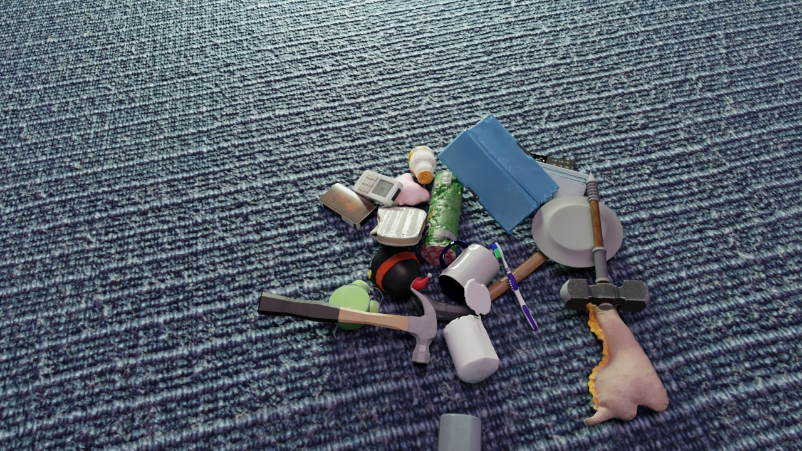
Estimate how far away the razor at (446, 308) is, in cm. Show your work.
Opposite edges: (412, 297), (475, 314)
Physical span parallel to the image plane ≈ 12.5 cm
Span in the image = √((475 − 412)² + (314 − 297)²) = 65 px
Focal length ≈ 570 px
Depth = focal length × physical span / span in the image = 570 × 12.5 / 65 = 109.6 cm
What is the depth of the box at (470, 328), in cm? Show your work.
Opposite edges: (467, 281), (481, 381)
Physical span parallel to the image plane ≈ 18.2 cm
Span in the image = √((481 − 467)² + (381 − 281)²) = 101 px
Depth = focal length × physical span / span in the image = 570 × 18.2 / 101 = 102.7 cm
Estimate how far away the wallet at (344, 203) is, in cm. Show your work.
Opposite edges: (324, 192), (368, 218)
Physical span parallel to the image plane ≈ 11.3 cm
Span in the image = √((368 − 324)² + (218 − 192)²) = 51 px
Depth = focal length × physical span / span in the image = 570 × 11.3 / 51 = 126.3 cm
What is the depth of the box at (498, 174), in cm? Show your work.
Opposite edges: (462, 131), (535, 211)
Physical span parallel to the image plane ≈ 23.0 cm
Span in the image = √((535 − 462)² + (211 − 131)²) = 108 px
Depth = focal length × physical span / span in the image = 570 × 23.0 / 108 = 121.4 cm
